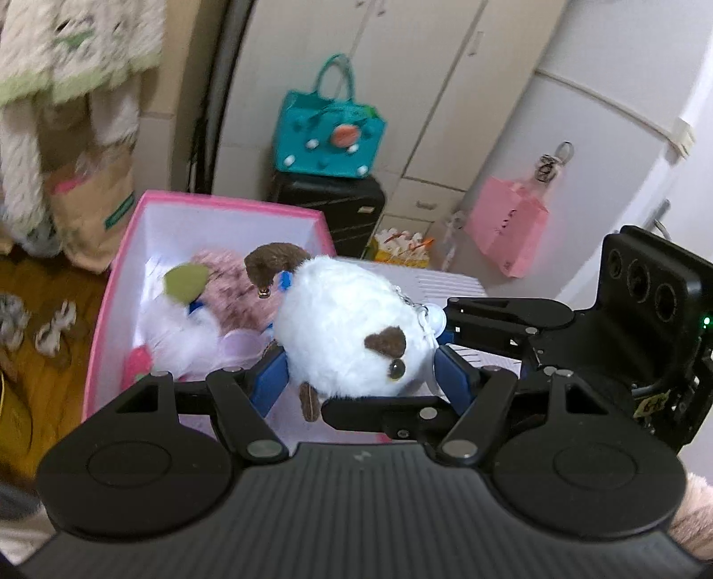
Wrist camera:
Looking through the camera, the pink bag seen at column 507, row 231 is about 106.1 centimetres away.
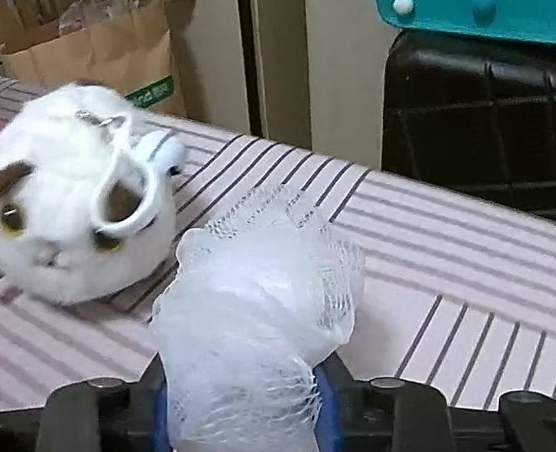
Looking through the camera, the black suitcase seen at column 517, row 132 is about 70.6 centimetres away.
